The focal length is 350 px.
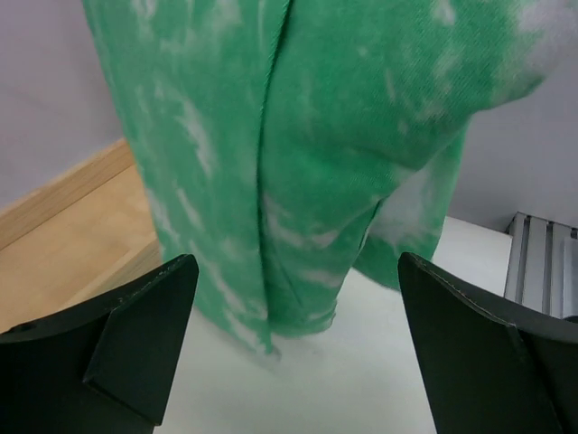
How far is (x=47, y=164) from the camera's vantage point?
0.614 m

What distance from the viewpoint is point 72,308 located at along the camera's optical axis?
0.298ft

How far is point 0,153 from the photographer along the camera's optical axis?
1.794 feet

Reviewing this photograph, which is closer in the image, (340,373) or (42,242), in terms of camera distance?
(340,373)

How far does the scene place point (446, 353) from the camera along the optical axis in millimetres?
101

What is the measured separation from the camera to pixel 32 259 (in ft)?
1.586

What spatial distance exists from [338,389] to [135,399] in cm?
30.9

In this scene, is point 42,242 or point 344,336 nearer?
point 344,336

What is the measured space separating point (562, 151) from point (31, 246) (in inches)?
29.24

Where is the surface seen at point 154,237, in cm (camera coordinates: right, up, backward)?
(-17.6, -2.5, -44.7)

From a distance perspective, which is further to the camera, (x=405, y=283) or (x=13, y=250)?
(x=13, y=250)

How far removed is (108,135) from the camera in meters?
0.704

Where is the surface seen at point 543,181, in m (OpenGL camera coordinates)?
(0.354, 0.051, -0.494)

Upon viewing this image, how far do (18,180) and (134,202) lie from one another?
0.208 m

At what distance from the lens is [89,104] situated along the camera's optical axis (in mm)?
649

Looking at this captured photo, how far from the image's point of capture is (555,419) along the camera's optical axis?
0.062 metres

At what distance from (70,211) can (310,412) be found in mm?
467
